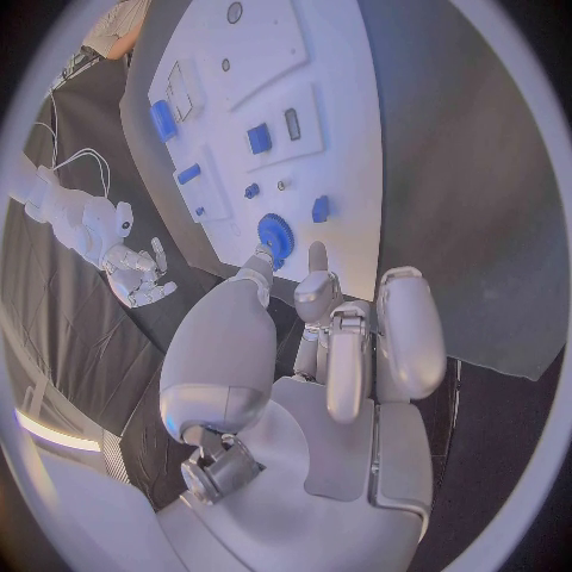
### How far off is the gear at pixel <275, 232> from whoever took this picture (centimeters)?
Maybe 21.8 cm.

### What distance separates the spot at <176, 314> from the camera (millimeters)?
The camera is 1137 mm from the spot at <176, 314>.

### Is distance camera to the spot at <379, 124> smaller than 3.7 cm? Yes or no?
No.

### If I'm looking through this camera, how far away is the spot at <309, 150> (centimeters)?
About 13.1 cm from the camera.

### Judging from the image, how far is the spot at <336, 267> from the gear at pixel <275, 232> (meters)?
Roughly 0.092 m in a straight line.

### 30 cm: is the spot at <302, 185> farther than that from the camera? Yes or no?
No.

